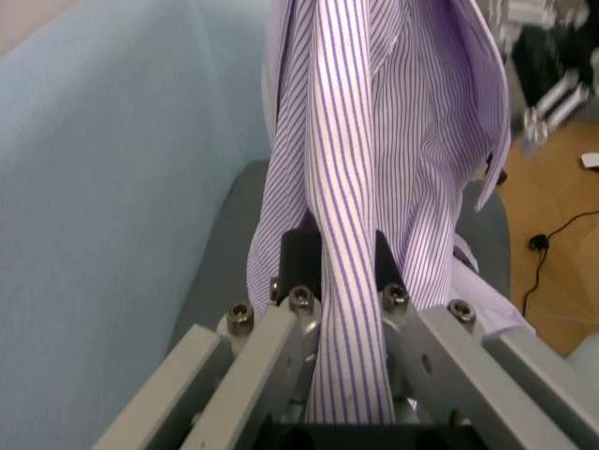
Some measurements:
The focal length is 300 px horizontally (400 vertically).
Prompt: Checking: how far is point <193, 172> from my camera right now? No need to be exact.
Response: Roughly 643 mm.

Prompt: Say how far point <169, 229> is from point <193, 172>. No need to be exact.
Response: Roughly 112 mm.

Prompt: From the camera, how far is point <587, 123>? No need to be exact.
Response: Roughly 1263 mm.

Prompt: Where along the depth axis is point <232, 27>, counting from the camera? No need to be exact.
Response: Roughly 622 mm.

Prompt: Is point <65, 147> or point <577, 190> the nearer one?
Response: Point <65, 147>.

